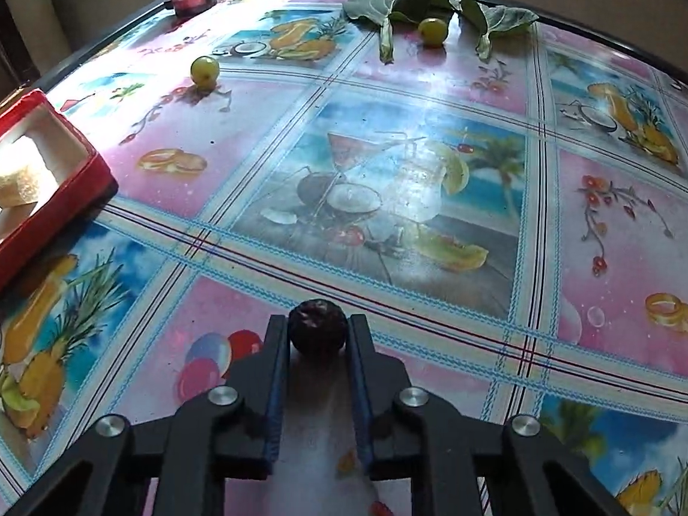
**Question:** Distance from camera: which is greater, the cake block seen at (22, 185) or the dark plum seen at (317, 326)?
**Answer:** the cake block

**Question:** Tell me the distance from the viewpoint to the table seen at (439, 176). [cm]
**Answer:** 17.1 centimetres

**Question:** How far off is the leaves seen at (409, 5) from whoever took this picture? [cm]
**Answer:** 27.6 centimetres

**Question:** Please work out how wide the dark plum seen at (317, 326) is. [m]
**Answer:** 0.018 metres

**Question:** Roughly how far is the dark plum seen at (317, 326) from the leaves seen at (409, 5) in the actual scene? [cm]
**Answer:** 29.9 centimetres

